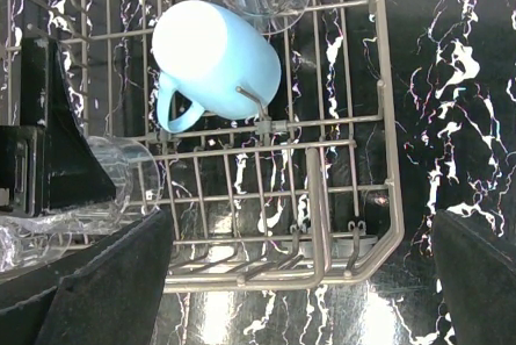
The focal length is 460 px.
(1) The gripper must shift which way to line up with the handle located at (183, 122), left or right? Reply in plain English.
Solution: Hmm, left.
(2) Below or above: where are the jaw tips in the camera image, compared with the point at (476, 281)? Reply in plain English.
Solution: The jaw tips appear above the point at (476, 281) in the camera image.
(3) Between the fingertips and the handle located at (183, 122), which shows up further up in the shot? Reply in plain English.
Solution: In the shot, the handle located at (183, 122) appears further up.
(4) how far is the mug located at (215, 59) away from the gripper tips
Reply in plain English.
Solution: approx 204 mm
